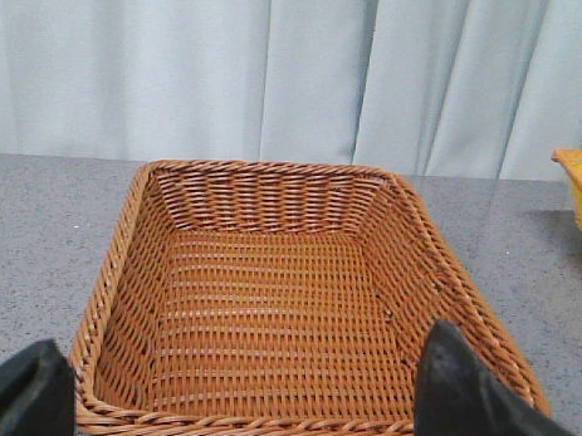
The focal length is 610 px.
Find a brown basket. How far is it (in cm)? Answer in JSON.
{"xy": [270, 295], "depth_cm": 48.2}
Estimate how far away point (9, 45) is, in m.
0.66
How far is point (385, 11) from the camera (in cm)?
66.0
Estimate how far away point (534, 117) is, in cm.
74.1
